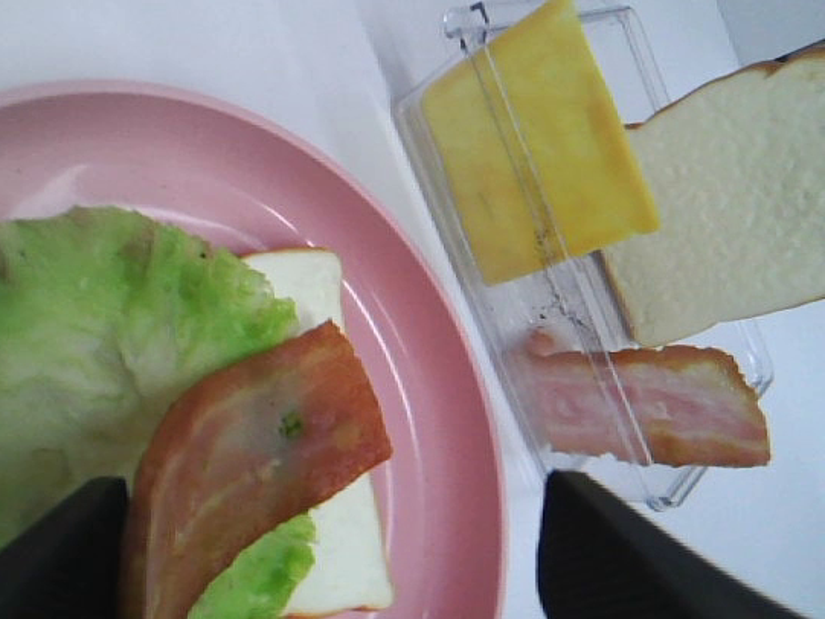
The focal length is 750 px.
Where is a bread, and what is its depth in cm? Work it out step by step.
Location: (731, 157)
Edges: (695, 90), (760, 313)
Apparent size = √((760 - 695)² + (313 - 90)²) = 232 px
True size ≈ 10.0 cm
Depth = focal length · true size / apparent size = 750 · 10.0 / 232 = 32.3 cm
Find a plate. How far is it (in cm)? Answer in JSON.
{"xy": [182, 157], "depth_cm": 21.0}
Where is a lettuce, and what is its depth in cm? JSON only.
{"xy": [26, 362], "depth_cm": 16.5}
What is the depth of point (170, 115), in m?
0.198
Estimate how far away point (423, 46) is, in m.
0.320
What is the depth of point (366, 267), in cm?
24.2
